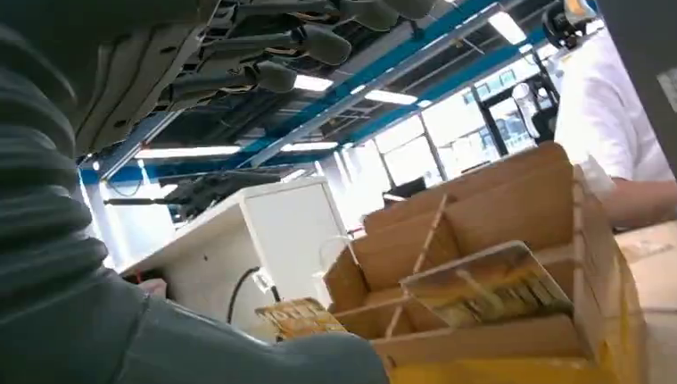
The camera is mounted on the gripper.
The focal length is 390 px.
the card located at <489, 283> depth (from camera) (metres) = 0.154
